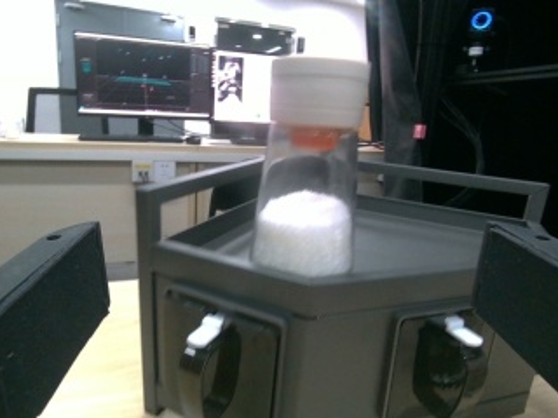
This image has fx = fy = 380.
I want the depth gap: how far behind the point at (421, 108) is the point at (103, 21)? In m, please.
about 1.80 meters
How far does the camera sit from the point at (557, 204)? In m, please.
about 1.34 meters
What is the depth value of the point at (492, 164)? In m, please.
about 1.49 meters
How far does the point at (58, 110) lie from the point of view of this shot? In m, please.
about 2.00 meters
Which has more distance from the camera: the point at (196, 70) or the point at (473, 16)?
the point at (196, 70)
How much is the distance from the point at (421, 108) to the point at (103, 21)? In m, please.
about 3.06 meters
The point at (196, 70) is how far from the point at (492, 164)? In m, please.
about 1.32 meters
